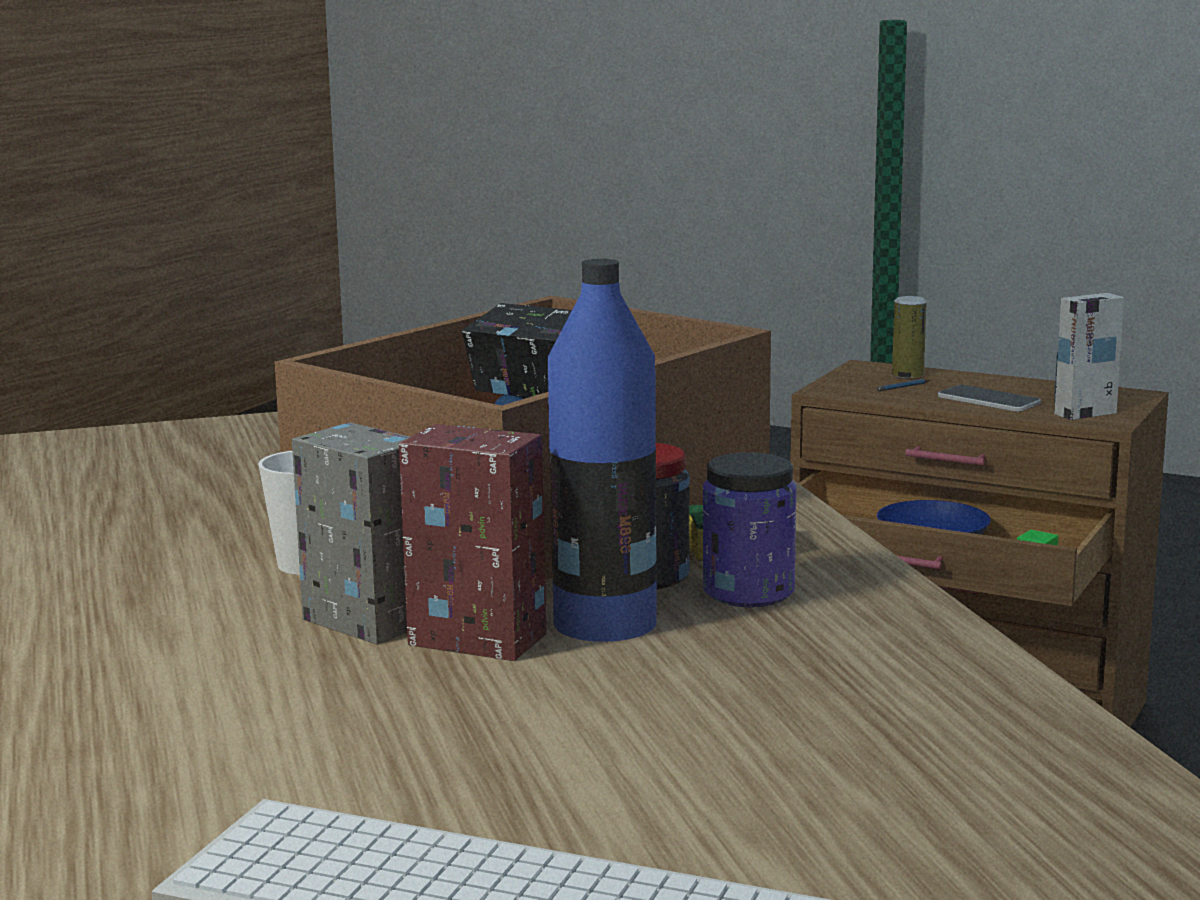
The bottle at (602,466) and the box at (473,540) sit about 0.12 m from each other.
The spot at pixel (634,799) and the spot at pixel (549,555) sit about 0.45 m from each other.
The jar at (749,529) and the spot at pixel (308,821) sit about 0.53 m from each other.
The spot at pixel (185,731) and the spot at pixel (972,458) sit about 1.75 m from each other.
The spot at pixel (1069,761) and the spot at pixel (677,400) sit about 0.61 m from each other.
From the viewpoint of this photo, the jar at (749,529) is 1.60 m away.
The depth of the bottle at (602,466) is 1.51 m.
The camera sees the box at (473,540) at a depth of 1.50 m.
